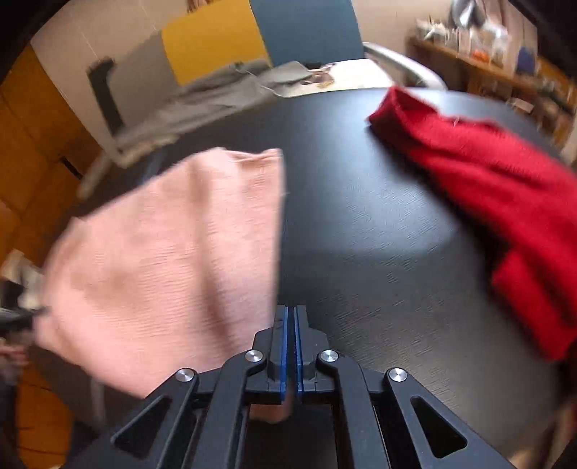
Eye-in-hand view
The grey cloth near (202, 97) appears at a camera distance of 0.602 metres.
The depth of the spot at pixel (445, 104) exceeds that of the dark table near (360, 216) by 0.066 metres.
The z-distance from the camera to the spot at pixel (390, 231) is 0.178 metres.
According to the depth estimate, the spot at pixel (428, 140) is 0.180 metres from the camera.
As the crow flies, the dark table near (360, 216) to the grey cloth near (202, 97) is 0.754 metres.
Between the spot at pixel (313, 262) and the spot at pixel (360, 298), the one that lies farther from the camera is the spot at pixel (313, 262).
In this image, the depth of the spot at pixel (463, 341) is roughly 0.119 metres.
